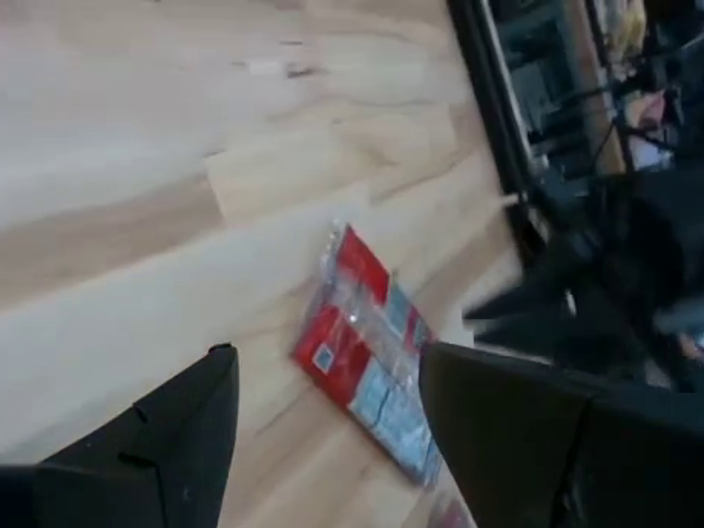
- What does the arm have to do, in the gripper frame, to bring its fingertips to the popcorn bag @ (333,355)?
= Right by 2.4 centimeters / down by 10.6 centimeters / forward by 20.1 centimeters.
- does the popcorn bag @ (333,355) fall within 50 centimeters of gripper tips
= Yep.
